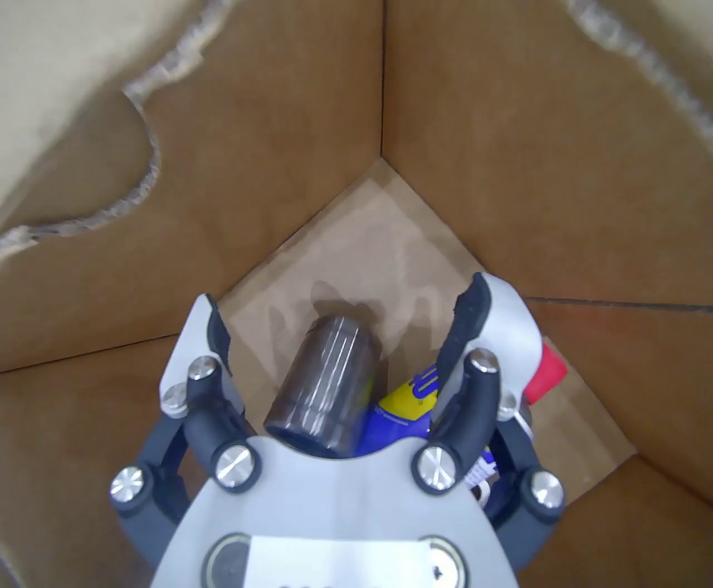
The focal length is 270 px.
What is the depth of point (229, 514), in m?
0.05
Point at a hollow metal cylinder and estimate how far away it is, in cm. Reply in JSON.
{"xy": [320, 405], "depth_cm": 13.2}
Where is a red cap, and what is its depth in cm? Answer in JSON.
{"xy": [550, 372], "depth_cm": 13.9}
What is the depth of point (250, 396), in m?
0.21
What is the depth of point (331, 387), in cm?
13.7
